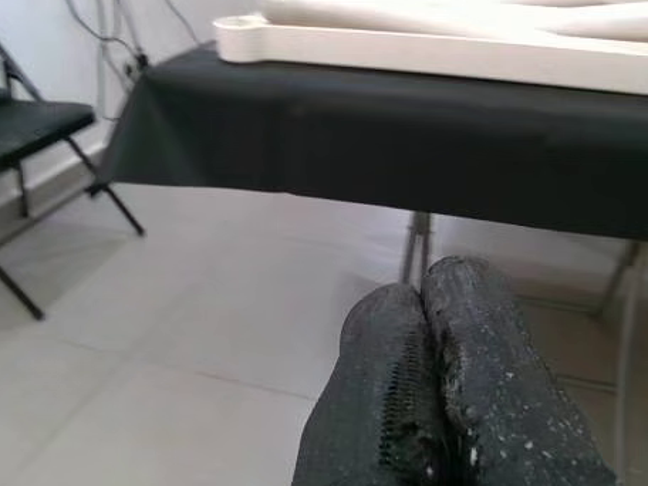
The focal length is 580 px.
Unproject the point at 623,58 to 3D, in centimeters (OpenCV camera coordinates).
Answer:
(25.3, -15.6, 46.4)

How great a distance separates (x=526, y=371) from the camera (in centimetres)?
6.5

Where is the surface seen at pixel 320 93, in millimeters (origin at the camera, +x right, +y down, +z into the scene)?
(-2, -131, 502)

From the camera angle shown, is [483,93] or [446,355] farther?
[483,93]

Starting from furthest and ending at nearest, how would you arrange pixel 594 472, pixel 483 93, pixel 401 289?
1. pixel 483 93
2. pixel 401 289
3. pixel 594 472

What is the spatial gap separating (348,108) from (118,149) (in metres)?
0.232

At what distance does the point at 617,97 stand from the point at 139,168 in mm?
442

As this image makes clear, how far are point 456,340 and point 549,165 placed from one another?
423 millimetres

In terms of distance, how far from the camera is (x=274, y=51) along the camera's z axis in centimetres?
56.4

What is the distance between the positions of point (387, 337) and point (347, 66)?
1.668 ft

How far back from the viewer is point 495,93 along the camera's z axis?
1.549 ft

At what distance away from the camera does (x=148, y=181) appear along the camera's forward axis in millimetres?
582

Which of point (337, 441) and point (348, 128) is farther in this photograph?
point (348, 128)

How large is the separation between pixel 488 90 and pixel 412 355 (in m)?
0.448

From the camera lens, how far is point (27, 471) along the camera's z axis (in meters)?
0.981

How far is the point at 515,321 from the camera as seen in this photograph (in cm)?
7.6

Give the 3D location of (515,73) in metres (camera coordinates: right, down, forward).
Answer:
(0.171, -0.152, 0.498)

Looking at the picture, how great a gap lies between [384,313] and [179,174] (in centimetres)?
52.5

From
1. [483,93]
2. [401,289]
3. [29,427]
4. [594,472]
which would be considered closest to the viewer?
[594,472]

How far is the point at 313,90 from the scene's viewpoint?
50.4cm

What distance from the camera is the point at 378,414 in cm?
6.2

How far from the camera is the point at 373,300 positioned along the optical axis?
4.05 inches

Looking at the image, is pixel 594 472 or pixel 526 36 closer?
pixel 594 472
